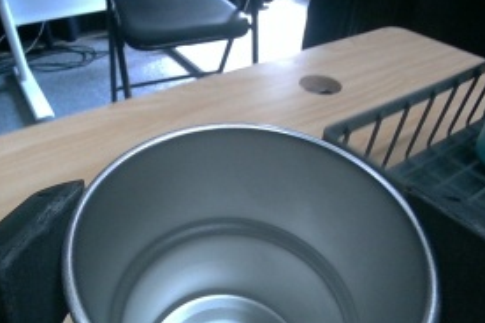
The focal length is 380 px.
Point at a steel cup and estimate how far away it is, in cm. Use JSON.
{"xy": [246, 271], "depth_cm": 12.9}
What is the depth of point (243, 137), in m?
0.106
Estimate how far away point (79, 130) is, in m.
0.377
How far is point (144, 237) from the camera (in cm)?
10.8
